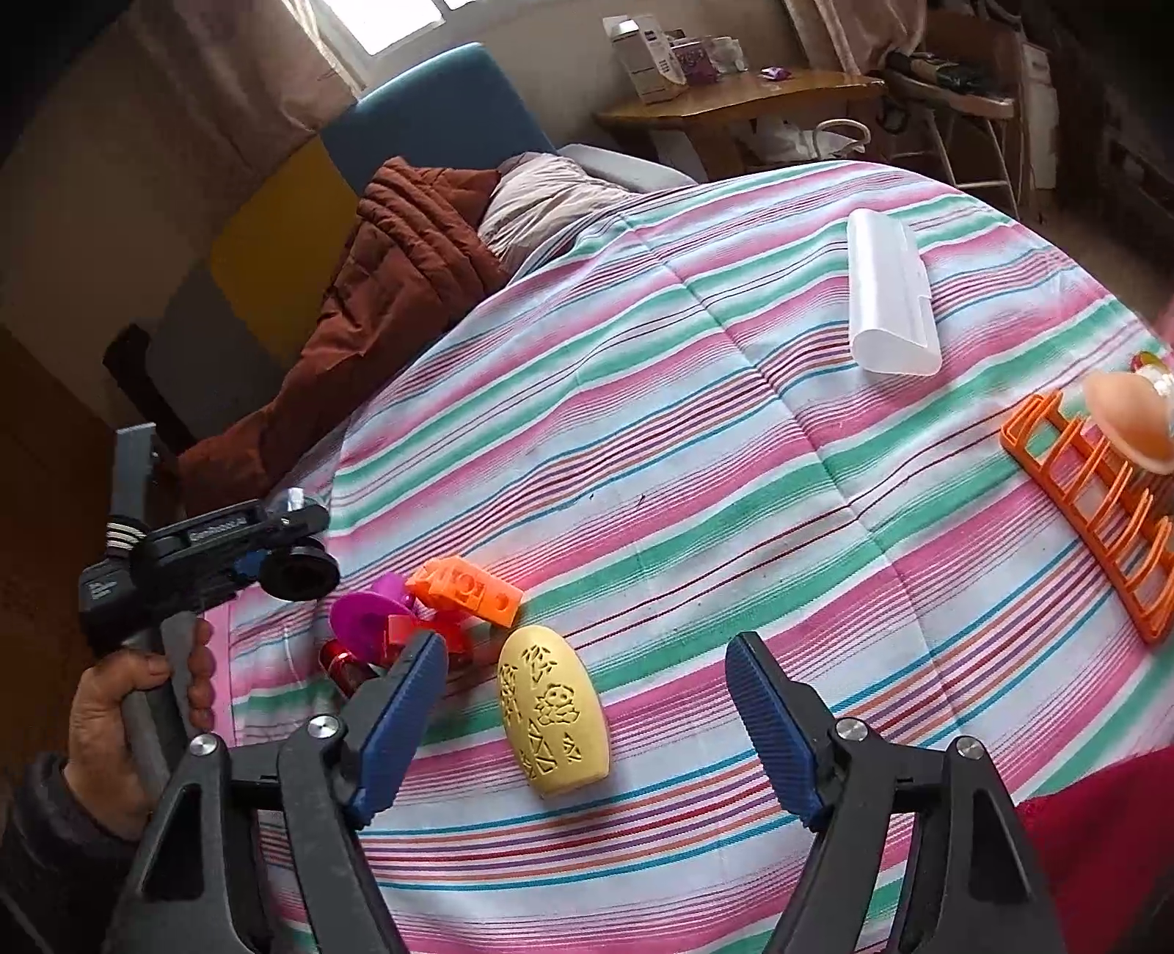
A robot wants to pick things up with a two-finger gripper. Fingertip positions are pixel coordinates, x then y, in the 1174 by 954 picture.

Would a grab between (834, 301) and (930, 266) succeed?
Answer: Yes

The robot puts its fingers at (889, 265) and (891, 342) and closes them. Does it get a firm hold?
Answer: No

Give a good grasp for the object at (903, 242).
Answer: [[834, 280], [943, 292]]

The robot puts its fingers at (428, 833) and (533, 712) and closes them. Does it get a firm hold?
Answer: No

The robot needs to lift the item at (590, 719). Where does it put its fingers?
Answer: [[498, 733], [625, 677]]

